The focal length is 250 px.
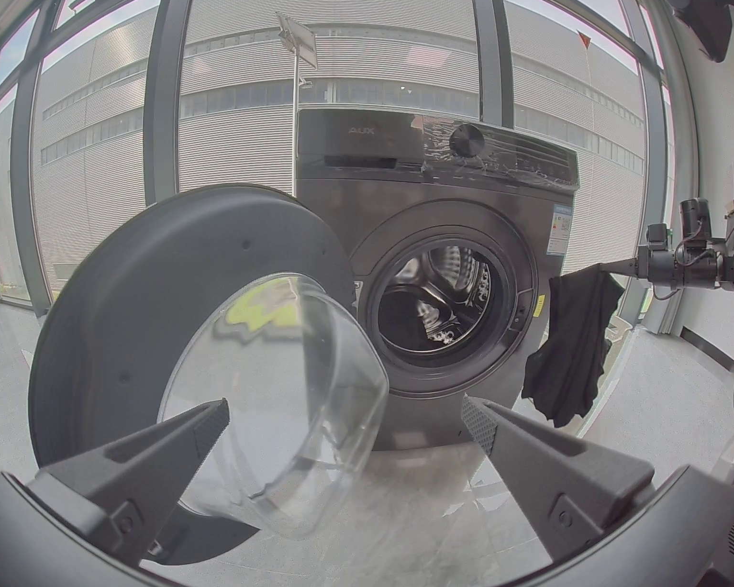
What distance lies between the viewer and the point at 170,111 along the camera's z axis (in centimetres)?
72.5

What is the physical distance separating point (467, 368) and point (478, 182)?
41.8cm

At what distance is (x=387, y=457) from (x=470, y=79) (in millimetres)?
1488

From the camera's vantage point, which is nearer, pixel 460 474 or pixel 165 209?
pixel 165 209

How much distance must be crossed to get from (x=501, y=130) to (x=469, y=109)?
748mm

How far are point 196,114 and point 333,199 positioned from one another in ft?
3.288

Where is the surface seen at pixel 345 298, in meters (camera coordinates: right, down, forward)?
(-0.034, 0.008, 0.395)

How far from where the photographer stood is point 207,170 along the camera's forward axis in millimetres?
876

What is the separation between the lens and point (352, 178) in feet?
1.290

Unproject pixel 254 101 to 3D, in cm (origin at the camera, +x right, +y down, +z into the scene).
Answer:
(-45.7, -80.9, 80.2)

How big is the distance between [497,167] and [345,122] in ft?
0.931

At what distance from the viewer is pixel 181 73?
688mm

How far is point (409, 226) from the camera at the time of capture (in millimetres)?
441

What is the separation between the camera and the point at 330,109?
0.350 meters

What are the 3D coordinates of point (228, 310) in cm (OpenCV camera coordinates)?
(-10.9, 1.5, 18.0)

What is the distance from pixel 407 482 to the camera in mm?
590

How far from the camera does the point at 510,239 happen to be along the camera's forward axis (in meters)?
0.469

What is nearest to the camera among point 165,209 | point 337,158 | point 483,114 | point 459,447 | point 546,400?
point 165,209

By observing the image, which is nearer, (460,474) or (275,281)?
(275,281)

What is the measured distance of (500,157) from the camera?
0.396 metres

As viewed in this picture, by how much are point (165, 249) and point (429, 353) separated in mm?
613

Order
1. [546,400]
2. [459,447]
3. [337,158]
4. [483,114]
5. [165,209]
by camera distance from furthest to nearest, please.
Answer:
[483,114], [459,447], [546,400], [337,158], [165,209]
